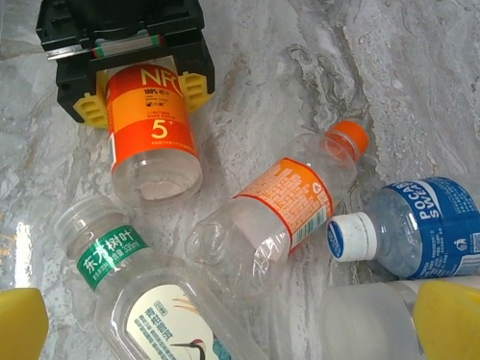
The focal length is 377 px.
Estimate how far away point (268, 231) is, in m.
0.216
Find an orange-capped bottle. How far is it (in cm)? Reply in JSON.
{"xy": [277, 213], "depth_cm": 21.7}
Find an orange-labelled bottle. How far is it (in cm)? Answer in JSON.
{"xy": [153, 146], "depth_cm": 22.7}
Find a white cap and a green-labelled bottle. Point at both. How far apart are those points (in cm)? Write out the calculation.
White cap: at (356, 237), depth: about 23.4 cm
Green-labelled bottle: at (104, 251), depth: about 20.9 cm
Difference in the image plane: about 14.9 cm
Depth difference = 23.4 - 20.9 = 2.5 cm
Total distance = sqrt(difference in the image plane^2 + depth difference^2) = sqrt(14.9^2 + 2.5^2) = 15.1 cm
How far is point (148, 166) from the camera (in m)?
0.233
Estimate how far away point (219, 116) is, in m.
0.322
